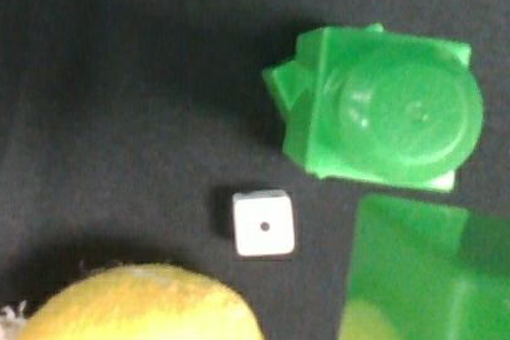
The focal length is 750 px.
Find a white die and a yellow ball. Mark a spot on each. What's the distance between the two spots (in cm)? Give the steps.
White die: at (263, 212), depth ≈ 21.8 cm
Yellow ball: at (152, 311), depth ≈ 18.8 cm
Gap across the image ≈ 3.5 cm
Depth gap = 21.8 − 18.8 = 3.0 cm
Distance = √(gap across the image² + depth gap²) = √(3.5² + 3.0²) = 4.6 cm
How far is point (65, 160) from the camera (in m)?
0.235
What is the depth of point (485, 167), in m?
0.232
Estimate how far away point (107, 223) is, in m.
0.235
